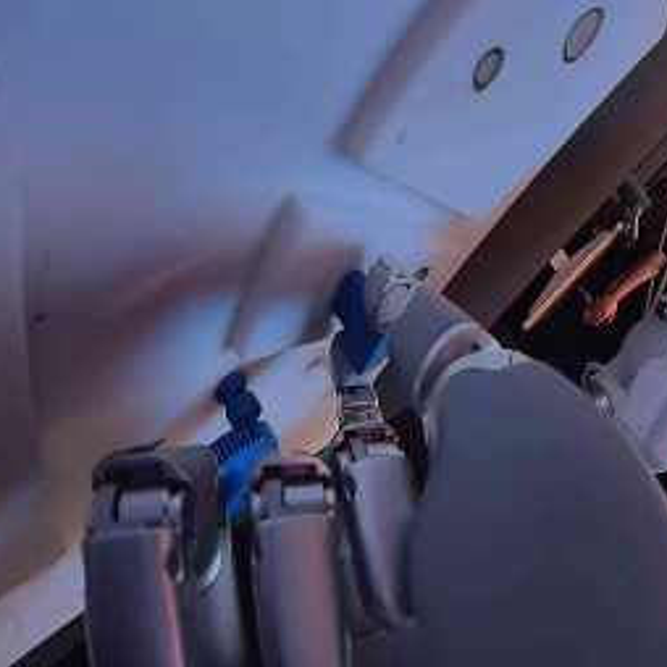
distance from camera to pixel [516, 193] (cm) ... 19
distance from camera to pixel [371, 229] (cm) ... 13
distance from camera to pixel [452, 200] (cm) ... 14
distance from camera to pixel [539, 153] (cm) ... 17
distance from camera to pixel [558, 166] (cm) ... 22
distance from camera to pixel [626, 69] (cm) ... 14
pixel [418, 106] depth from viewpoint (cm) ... 9
